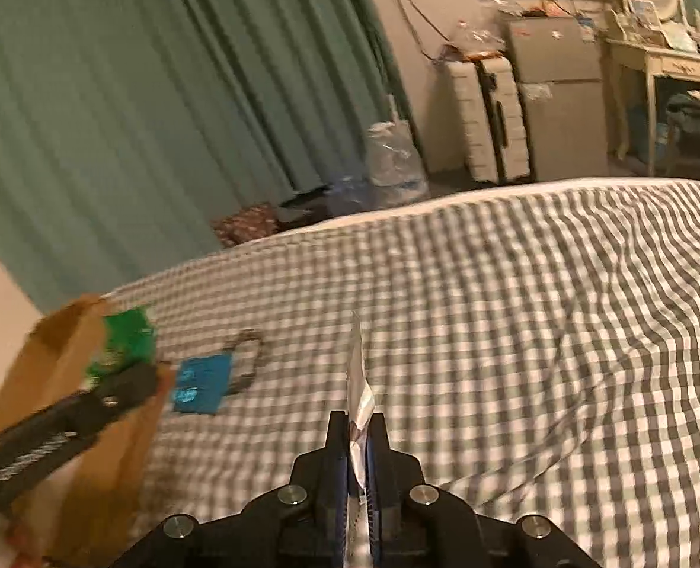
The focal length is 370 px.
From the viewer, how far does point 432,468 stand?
0.225 meters

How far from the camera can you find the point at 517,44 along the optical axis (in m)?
1.125

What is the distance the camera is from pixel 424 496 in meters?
0.072

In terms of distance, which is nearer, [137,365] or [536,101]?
[137,365]

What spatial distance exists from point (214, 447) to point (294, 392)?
0.317 feet

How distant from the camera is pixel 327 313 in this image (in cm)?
38.4

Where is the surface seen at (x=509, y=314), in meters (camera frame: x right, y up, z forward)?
(0.139, -0.024, 0.297)

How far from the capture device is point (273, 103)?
1.879 meters

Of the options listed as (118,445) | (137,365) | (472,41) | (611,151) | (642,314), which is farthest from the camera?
(611,151)

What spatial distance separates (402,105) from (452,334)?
1773 millimetres

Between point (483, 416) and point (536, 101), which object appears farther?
point (536, 101)

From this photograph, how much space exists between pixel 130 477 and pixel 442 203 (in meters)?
0.494

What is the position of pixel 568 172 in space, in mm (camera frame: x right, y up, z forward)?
(1000, 547, 1426)

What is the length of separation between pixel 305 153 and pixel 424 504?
218.8 centimetres

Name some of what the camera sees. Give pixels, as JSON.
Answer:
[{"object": "thin white sachet", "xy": [358, 387]}]

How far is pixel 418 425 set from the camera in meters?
0.256

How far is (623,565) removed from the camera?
11.9 cm

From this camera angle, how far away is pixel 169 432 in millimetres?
341
